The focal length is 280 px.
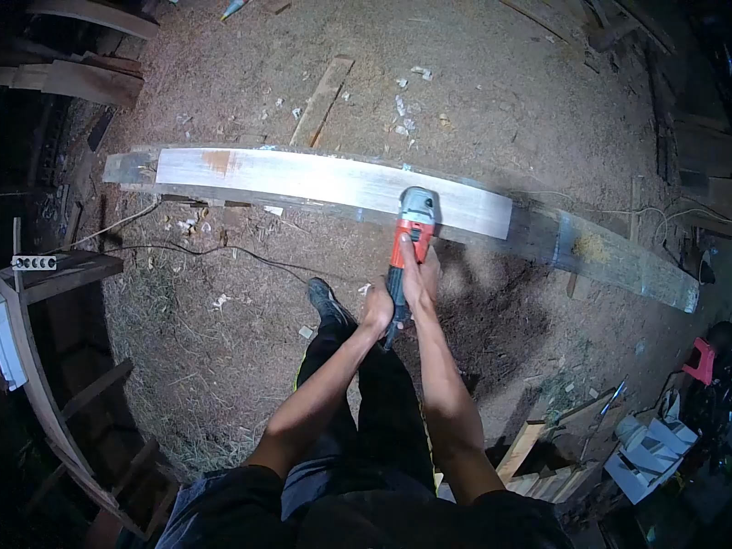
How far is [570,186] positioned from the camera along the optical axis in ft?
3.199

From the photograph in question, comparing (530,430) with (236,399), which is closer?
(530,430)

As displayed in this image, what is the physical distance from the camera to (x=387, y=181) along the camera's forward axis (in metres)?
0.550

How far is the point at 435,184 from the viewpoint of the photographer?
1.786 ft

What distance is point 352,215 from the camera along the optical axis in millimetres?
606

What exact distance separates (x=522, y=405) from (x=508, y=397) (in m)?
0.138

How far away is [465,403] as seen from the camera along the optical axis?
371mm

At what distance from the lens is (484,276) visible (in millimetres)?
1142

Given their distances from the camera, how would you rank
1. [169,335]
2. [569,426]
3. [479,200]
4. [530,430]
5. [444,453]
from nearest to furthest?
1. [444,453]
2. [479,200]
3. [530,430]
4. [169,335]
5. [569,426]

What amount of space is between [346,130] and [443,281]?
0.732 metres

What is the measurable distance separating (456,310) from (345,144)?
821mm

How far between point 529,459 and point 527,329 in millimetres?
1117

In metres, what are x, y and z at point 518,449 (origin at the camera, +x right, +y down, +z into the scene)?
(0.622, 0.717, 0.865)

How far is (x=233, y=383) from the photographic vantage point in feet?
4.104

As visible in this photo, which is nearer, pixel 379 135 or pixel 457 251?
pixel 379 135

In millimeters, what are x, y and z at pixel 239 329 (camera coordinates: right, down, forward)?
(-588, 257, 1203)

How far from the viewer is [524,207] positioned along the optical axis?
0.569 meters

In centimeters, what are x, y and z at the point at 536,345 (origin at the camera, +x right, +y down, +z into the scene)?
(84.6, 35.4, 119.0)

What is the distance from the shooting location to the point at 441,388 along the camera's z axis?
0.399 m

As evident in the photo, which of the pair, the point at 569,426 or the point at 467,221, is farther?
the point at 569,426

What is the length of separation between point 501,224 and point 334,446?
22.39 inches

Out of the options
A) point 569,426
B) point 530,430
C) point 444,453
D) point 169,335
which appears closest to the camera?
point 444,453

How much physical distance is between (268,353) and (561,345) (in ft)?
4.851
